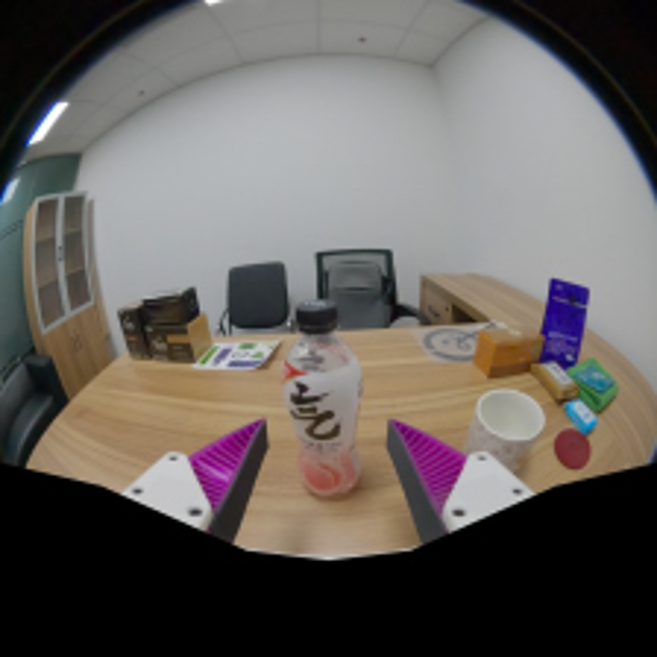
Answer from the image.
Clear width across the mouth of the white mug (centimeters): 8.8 cm
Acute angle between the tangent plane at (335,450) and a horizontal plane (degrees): 86 degrees
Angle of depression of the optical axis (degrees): 22 degrees
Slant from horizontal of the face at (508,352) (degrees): 86 degrees
